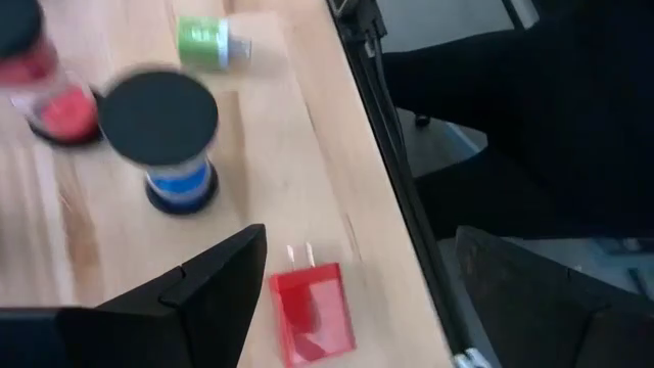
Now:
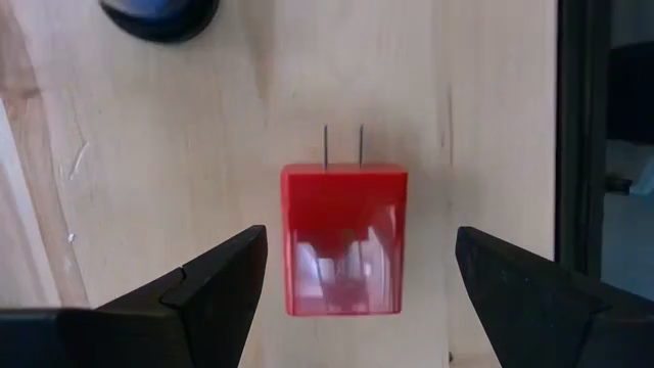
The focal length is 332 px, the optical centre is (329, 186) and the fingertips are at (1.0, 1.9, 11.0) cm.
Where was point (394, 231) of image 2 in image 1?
[339, 297]
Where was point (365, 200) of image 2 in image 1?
[320, 282]
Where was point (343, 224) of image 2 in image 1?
[311, 299]
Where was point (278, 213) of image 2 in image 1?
[271, 308]
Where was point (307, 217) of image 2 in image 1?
[290, 300]
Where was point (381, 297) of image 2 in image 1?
[341, 341]
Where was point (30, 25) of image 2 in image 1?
[97, 217]
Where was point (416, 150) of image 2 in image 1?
[340, 255]
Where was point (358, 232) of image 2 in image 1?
[320, 302]
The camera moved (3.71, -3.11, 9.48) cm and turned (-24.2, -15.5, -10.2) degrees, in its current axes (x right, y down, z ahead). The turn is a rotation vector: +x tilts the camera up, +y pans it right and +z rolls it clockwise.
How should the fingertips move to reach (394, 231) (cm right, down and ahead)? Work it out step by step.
Match in image 1: (339, 297)
Lens distortion: small
With the camera's turn undone = (339, 297) rotated by (24.2, 15.5, 10.2) degrees = (422, 162)
Shift in y = 162 - 231 = -69 px
Pixels from centre = 162 - 186 = -24 px
Depth = (focal length · move down - pixels from centre · move ahead) / shift = (332 · (-3.11) - (-24) · 9.48) / (-69) = (-1032.52 - (-227.52)) / (-69) = -805 / (-69) = 11.7 cm
Right of the camera = (x - centre x) · depth / focal length = (394 - 329) · 11.7 / 332 = 2.3 cm
Down from the camera = (y - centre y) · depth / focal length = (231 - 186) · 11.7 / 332 = 1.6 cm
From the fingertips = (right, down, depth) - fingertips = (2.3, 1.6, 11.7) - (1.0, 1.9, 11.0) = (1.3, -0.3, 0.7) cm
Between the fingers? maybe
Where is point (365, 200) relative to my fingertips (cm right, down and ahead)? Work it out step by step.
Match in image 1: (320, 282)
Lens distortion: small
With the camera's turn undone = (320, 282) rotated by (24.2, 15.5, 10.2) degrees = (407, 144)
Shift in y = 144 - 200 = -56 px
Pixels from centre = 144 - 186 = -42 px
Depth = (focal length · move down - pixels from centre · move ahead) / shift = (332 · (-3.11) - (-42) · 9.48) / (-56) = (-1032.52 - (-398.16)) / (-56) = -634.36 / (-56) = 11.3 cm
Right of the camera = (x - centre x) · depth / focal length = (365 - 329) · 11.3 / 332 = 1.2 cm
Down from the camera = (y - centre y) · depth / focal length = (200 - 186) · 11.3 / 332 = 0.5 cm
From the fingertips = (right, down, depth) - fingertips = (1.2, 0.5, 11.3) - (1.0, 1.9, 11.0) = (0.2, -1.4, 0.3) cm
Between the fingers? maybe
